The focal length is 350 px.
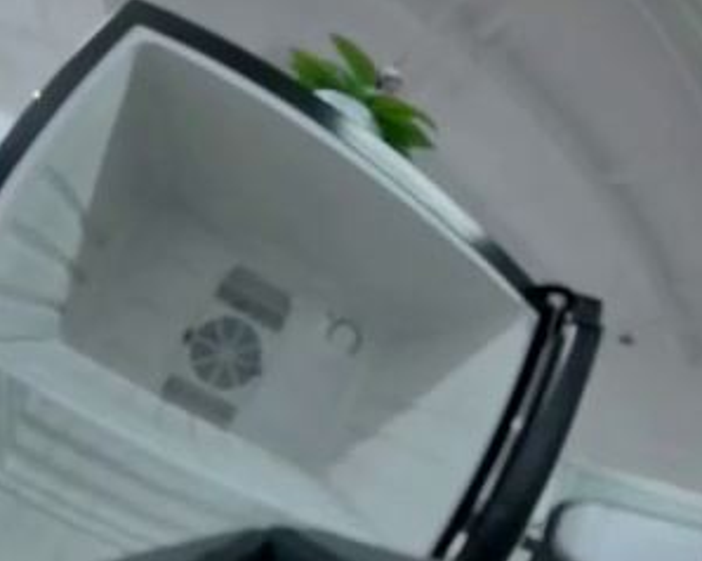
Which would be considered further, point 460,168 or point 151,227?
point 460,168

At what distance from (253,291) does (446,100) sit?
2.907m

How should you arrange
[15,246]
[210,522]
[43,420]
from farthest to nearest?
[210,522] > [43,420] > [15,246]

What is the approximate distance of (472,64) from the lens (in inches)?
96.17

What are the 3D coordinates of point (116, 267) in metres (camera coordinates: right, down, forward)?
(-0.244, -0.022, 0.325)

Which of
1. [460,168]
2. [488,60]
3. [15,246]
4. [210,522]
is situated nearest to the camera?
[15,246]

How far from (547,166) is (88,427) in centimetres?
339.8

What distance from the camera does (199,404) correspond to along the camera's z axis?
0.345 m

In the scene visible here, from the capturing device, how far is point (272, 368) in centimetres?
39.0

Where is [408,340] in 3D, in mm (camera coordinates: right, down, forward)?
(68, 69, 418)

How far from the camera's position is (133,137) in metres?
0.246

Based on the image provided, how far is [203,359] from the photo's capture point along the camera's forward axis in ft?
1.161

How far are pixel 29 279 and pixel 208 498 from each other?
0.301 m

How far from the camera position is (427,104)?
288.5cm

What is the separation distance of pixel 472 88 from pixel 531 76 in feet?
1.413

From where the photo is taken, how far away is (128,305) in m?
0.326

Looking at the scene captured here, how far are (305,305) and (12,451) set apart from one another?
14.88 inches

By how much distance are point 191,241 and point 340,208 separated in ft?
0.614

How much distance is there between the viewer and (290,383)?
1.304ft

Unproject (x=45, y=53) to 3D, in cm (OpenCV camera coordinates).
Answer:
(-279.0, -246.3, 251.3)

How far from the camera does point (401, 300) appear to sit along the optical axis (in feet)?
1.227

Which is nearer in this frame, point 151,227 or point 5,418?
point 5,418

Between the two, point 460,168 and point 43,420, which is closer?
point 43,420
